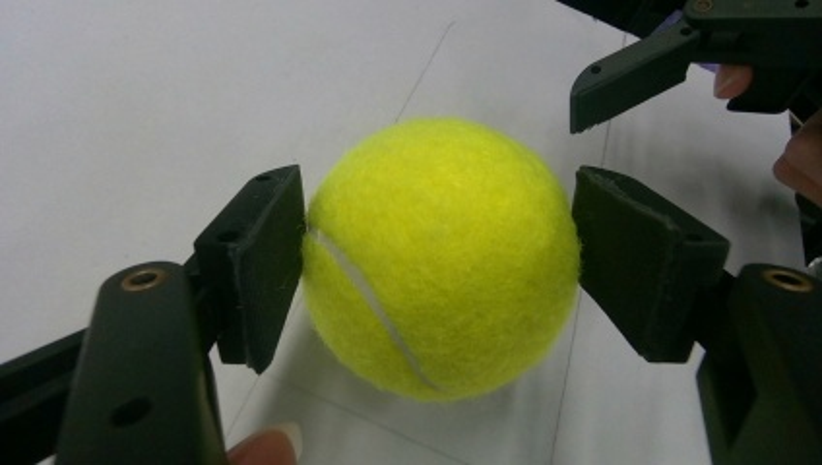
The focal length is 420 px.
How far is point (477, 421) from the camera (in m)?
0.130
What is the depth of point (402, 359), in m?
0.074
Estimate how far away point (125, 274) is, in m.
0.071
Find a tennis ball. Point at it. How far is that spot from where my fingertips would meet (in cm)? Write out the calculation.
Where the fingertips would meet: at (429, 214), depth: about 10.8 cm
Tennis ball: at (441, 245), depth: about 6.7 cm
Ahead = object depth - fingertip depth = 6.7 - 10.8 = -4.1 cm
Right of the fingertips: about 0.0 cm
Down from the fingertips: about 0.7 cm
Straight-line distance = sqrt(ahead^2 + right^2 + down^2) = sqrt((-4.1)^2 + 0.0^2 + 0.7^2) = 4.2 cm
